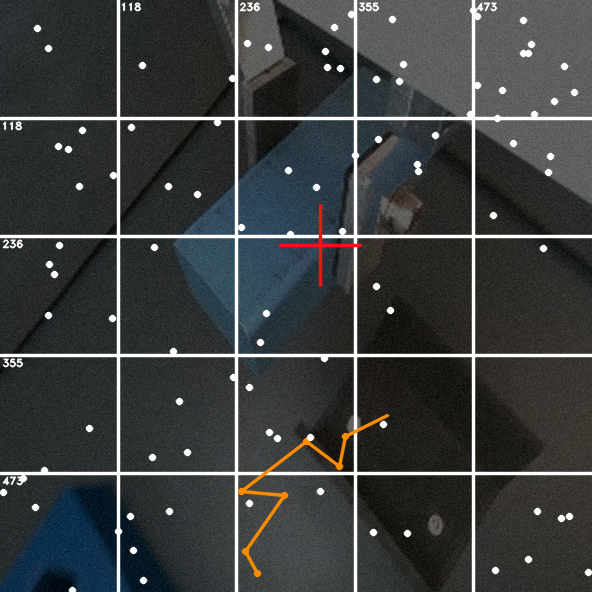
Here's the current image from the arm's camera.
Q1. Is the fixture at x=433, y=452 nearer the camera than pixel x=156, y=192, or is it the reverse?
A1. fixture at x=433, y=452

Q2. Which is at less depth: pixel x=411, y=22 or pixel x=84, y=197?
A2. pixel x=411, y=22

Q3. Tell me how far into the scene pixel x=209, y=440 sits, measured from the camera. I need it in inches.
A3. 12.3

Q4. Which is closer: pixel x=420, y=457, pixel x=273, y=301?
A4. pixel x=273, y=301

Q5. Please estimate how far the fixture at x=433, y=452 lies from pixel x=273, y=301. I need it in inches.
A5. 8.3

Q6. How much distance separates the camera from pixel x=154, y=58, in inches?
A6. 14.1

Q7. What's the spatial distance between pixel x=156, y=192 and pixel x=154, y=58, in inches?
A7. 3.8

